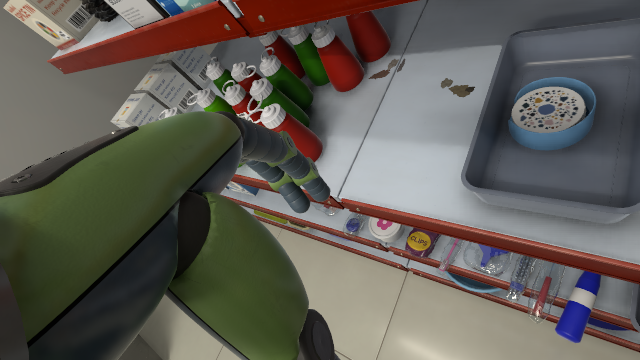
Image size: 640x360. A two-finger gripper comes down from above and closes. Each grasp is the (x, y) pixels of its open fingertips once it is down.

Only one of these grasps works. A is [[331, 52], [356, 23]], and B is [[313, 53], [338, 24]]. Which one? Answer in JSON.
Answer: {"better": "B", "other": "slips"}

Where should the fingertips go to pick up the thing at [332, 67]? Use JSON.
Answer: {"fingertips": [[313, 53], [340, 26]]}

